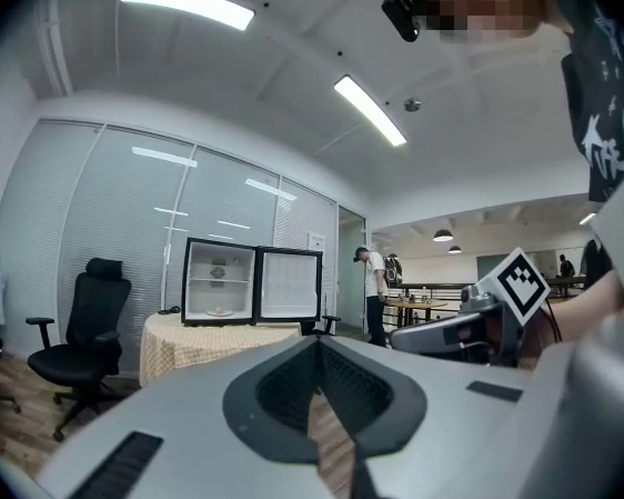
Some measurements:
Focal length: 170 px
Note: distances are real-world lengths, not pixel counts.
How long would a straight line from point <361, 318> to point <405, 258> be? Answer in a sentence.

I'd say 2.12 m.

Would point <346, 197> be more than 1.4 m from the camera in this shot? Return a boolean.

true

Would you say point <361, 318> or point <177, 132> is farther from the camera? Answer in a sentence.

I'd go with point <361, 318>.

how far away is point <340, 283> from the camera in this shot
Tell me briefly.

Depth: 2.86 m.

